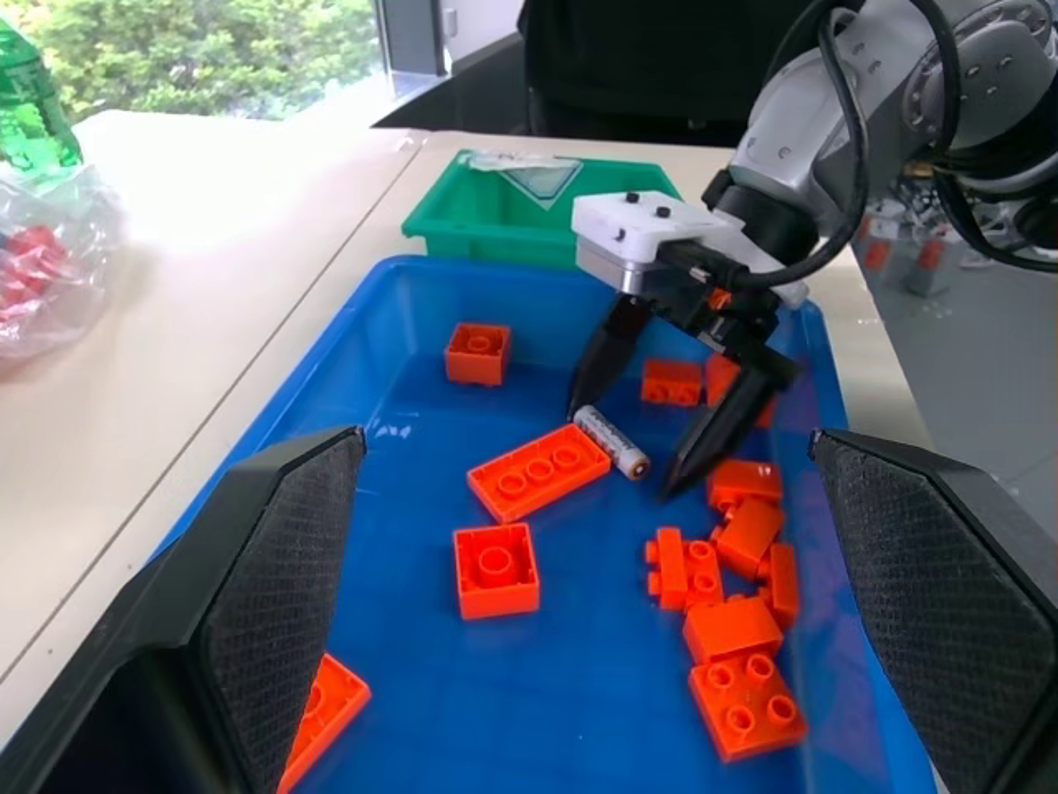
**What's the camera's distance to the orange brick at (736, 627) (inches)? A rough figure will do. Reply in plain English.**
The orange brick at (736, 627) sits 9 inches from the camera.

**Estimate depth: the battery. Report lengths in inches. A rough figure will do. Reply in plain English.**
The battery has a depth from the camera of 12 inches.

